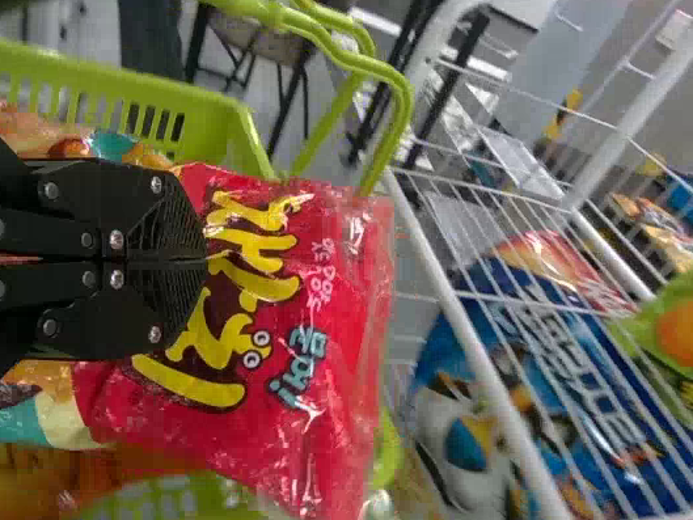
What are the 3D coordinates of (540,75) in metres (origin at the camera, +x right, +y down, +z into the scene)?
(0.896, -0.857, 2.319)

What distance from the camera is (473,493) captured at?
44.8 cm

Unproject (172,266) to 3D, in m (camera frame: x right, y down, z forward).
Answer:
(-0.051, 0.002, 0.156)

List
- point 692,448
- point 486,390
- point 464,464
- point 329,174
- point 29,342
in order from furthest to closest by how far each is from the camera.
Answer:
point 329,174
point 464,464
point 692,448
point 486,390
point 29,342

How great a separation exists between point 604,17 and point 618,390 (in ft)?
6.872

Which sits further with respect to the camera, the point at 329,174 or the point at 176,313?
the point at 329,174

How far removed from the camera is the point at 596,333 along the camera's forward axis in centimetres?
42.8

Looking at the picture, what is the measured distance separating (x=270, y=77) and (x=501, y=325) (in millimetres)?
2417

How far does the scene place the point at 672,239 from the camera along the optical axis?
1073 millimetres

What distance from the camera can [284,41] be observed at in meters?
1.971

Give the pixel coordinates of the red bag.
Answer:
(309, 379)

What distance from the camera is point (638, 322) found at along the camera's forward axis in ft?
1.319

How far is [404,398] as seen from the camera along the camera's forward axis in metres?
0.566

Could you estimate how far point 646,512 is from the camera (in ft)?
1.193

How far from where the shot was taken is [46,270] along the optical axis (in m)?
0.112

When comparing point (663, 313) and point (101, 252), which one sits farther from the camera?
point (663, 313)

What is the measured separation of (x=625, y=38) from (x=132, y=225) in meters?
2.285

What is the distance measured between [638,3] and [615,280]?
1.922 m
